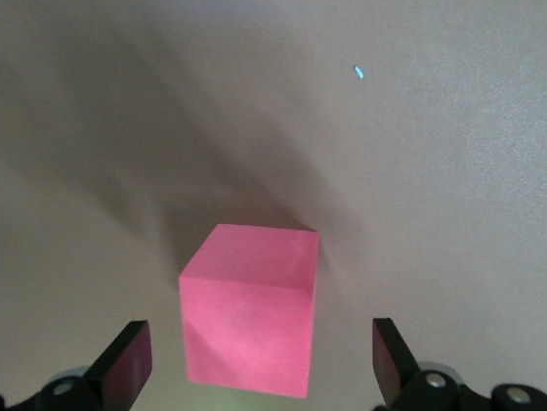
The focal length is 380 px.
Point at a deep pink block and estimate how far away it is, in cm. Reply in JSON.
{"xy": [247, 285], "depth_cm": 15.3}
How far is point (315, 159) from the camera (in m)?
0.198
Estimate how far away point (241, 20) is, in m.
0.182
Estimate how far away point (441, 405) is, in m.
0.094
